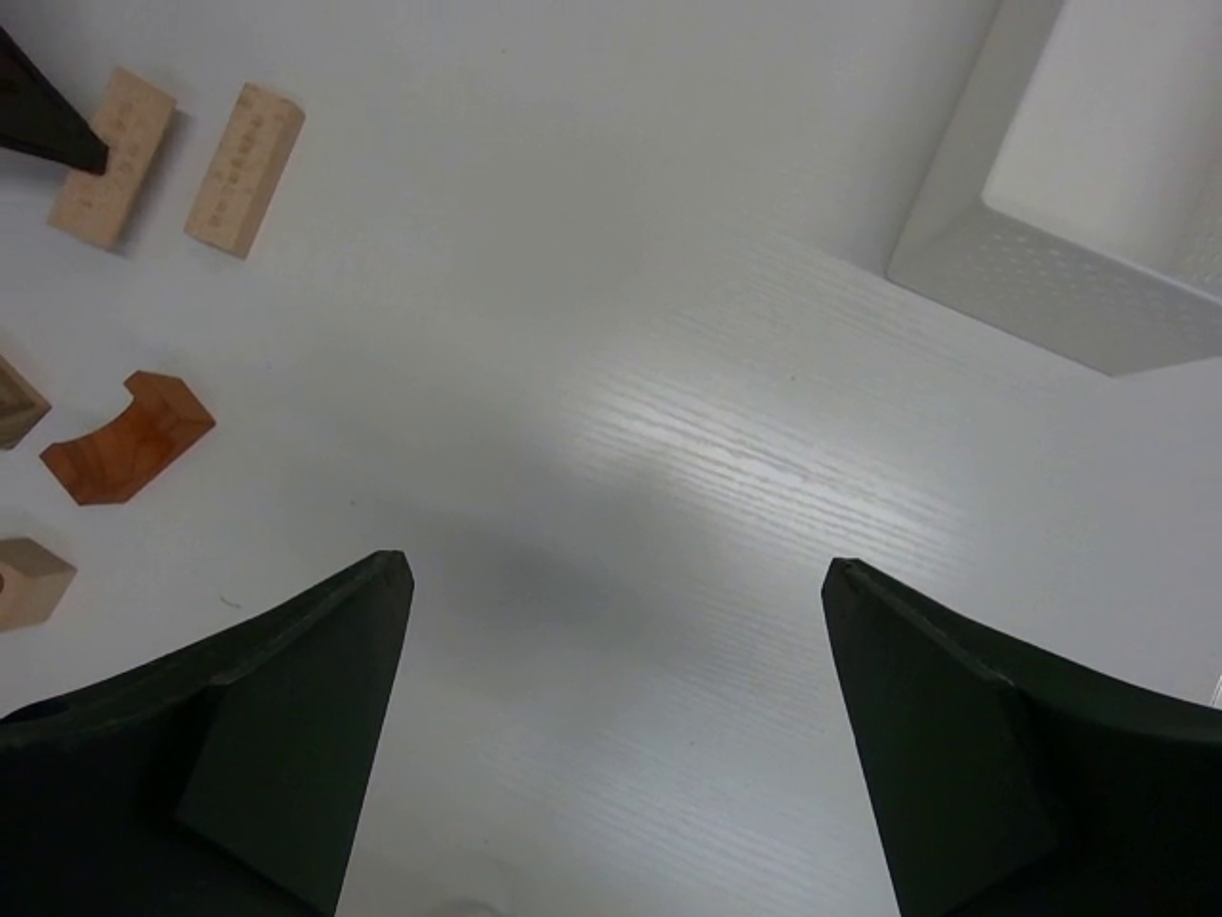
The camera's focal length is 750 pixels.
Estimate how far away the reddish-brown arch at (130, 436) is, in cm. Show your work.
True span: about 6.6 cm
Endpoints: (66, 491), (187, 389)
Span in pixels = sqrt((187 - 66)^2 + (491 - 389)^2) = 158 px
Depth = focal length * true span / span in pixels = 750 * 6.6 / 158 = 31.3 cm
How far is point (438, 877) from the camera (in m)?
0.352
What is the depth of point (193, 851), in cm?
7.6
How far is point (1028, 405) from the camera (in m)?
0.346
